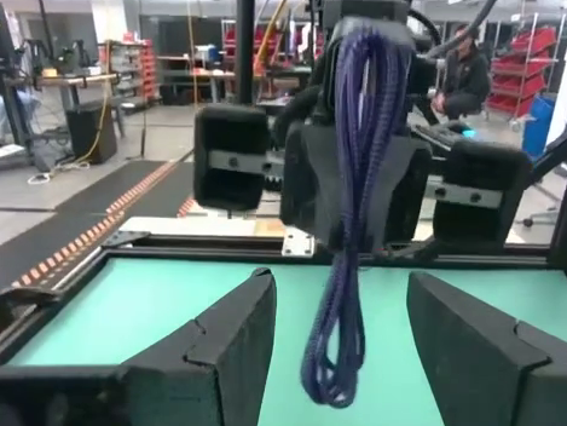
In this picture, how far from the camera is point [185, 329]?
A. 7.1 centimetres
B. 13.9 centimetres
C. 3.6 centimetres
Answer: A. 7.1 centimetres
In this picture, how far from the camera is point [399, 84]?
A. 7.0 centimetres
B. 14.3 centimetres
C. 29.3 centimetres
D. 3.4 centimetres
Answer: B. 14.3 centimetres
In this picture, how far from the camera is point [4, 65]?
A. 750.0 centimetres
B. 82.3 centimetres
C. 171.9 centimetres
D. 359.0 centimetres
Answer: D. 359.0 centimetres
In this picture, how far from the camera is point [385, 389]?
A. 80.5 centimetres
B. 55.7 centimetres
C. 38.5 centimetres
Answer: C. 38.5 centimetres
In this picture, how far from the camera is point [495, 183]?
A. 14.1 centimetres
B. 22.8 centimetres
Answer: B. 22.8 centimetres
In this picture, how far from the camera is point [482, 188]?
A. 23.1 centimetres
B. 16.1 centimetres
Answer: A. 23.1 centimetres
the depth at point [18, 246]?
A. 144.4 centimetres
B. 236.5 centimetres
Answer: B. 236.5 centimetres
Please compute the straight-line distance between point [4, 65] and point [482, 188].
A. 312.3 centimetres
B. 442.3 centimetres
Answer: B. 442.3 centimetres
